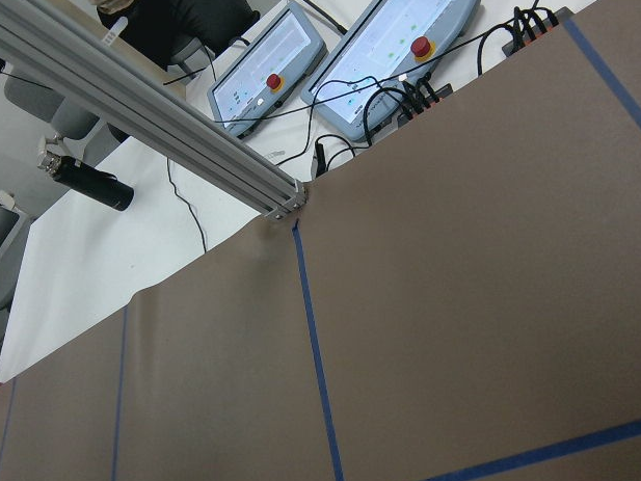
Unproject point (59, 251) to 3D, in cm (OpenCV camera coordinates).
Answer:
(-77.5, 3.4, 142.7)

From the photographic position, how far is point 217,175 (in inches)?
23.48

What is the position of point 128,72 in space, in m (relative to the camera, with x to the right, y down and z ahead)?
(-0.189, -0.166, 0.472)

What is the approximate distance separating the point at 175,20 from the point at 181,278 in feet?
3.227

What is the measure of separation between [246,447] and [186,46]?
4.436ft

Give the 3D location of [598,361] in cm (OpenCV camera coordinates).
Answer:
(22.5, 9.7, 38.8)

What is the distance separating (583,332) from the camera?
40.2cm

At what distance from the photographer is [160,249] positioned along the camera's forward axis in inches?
42.32

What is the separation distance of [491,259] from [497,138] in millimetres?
139

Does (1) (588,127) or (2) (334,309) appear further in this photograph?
(2) (334,309)

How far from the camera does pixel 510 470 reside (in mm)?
398

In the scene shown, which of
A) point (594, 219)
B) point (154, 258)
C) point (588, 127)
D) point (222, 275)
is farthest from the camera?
point (154, 258)

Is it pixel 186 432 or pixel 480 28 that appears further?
pixel 480 28

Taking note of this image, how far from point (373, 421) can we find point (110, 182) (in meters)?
0.986

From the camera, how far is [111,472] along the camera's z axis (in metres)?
0.720

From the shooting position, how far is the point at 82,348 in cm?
91.3

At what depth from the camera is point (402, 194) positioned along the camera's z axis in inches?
22.61

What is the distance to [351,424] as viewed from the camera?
0.503m

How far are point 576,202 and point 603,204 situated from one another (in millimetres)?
23

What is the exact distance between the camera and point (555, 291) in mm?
428

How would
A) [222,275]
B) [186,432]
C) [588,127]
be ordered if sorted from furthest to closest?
[222,275] > [186,432] > [588,127]

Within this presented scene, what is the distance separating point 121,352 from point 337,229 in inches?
18.33
